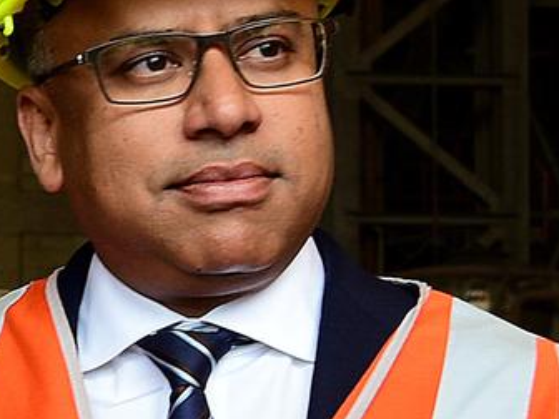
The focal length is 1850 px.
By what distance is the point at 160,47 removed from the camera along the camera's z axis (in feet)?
7.16

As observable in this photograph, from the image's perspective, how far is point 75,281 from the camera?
2458mm

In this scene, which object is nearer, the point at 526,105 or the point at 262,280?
the point at 262,280

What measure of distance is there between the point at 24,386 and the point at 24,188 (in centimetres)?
1105

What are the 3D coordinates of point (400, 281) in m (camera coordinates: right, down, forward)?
(0.16, 0.09, 2.42)

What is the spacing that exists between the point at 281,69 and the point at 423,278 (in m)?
9.66

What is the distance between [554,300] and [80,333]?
34.4ft

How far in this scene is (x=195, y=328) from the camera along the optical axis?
228 centimetres

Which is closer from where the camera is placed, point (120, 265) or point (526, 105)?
point (120, 265)

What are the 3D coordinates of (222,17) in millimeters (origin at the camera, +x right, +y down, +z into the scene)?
(-68, -228, 2191)

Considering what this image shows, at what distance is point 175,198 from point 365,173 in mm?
11413

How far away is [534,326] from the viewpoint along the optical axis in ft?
42.6

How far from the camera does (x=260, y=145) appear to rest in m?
2.16

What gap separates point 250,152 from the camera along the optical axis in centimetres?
215

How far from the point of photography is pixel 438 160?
13395 millimetres

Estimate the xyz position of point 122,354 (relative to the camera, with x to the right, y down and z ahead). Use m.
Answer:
(-0.20, 0.18, 2.33)

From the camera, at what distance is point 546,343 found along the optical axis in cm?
225

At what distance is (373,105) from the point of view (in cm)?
1336

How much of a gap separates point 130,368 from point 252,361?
158mm

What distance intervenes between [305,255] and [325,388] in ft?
0.73

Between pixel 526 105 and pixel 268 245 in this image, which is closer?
pixel 268 245
